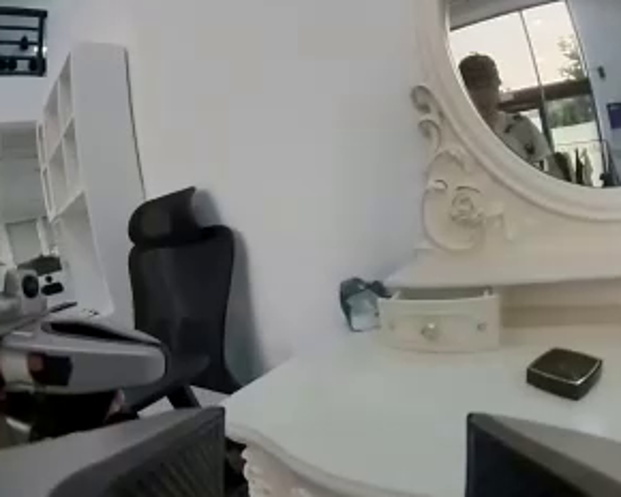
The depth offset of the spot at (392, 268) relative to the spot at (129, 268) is -46.7cm.
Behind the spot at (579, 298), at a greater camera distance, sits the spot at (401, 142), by 22.8cm.
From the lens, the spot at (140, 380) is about 18.7cm away.
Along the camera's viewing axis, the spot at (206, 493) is 7.3cm out.
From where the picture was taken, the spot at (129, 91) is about 128.6cm away.
